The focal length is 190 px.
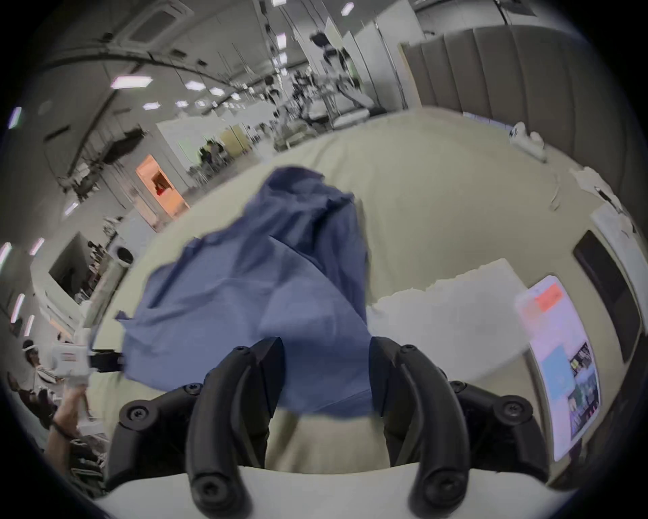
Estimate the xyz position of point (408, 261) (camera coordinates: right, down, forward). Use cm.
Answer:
(7.9, 0.2, 16.7)

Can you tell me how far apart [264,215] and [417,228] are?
219mm

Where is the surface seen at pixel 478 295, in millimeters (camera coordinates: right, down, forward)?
(121, 28, 117)

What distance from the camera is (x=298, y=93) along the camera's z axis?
2737mm

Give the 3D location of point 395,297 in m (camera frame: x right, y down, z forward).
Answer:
(0.059, 0.031, 0.149)

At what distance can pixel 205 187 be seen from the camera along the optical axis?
5.223m

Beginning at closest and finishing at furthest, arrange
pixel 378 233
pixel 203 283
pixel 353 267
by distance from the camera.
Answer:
pixel 353 267, pixel 378 233, pixel 203 283

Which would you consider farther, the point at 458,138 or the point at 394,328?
the point at 458,138

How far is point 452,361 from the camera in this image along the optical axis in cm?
9.8

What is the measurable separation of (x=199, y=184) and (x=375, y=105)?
6.547 meters

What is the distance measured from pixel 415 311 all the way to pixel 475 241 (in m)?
0.097

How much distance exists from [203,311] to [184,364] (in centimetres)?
7.8

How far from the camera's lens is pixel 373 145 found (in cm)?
41.5

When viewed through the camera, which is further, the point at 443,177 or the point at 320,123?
the point at 320,123

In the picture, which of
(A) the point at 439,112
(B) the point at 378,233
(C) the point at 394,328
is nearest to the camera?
(C) the point at 394,328

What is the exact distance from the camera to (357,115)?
1.796 m

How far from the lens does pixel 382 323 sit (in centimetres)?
14.0

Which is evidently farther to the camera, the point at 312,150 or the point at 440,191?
the point at 312,150

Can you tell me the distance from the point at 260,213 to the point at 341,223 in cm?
14.2

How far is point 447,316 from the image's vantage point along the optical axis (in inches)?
4.72

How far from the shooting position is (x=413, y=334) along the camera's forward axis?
12.3 cm

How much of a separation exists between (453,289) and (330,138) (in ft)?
2.354

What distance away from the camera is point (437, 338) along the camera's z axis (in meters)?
0.113
